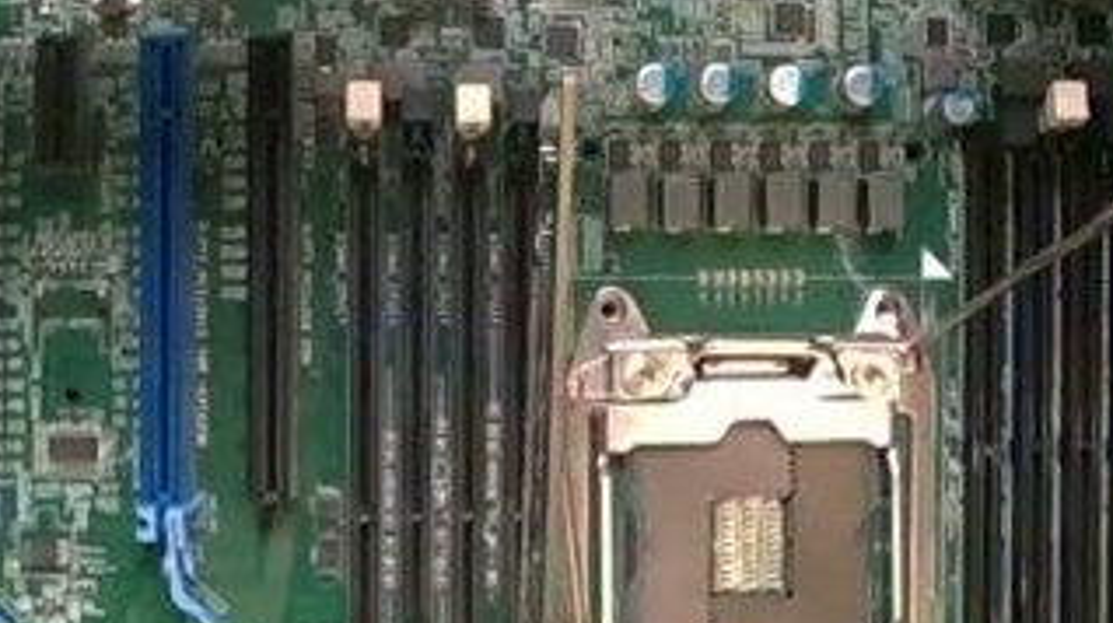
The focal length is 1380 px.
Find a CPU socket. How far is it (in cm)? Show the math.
Pixel: (754, 474)
Endpoints: (593, 540), (936, 540)
Size in the image = 936 - 593 = 343 px
Real size ≈ 7.1 cm
Distance from the camera = focal length · real size / size in the image = 1380 · 7.1 / 343 = 28.6 cm
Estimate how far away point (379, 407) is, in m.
0.273
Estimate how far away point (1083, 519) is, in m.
0.281
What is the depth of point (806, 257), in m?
0.281
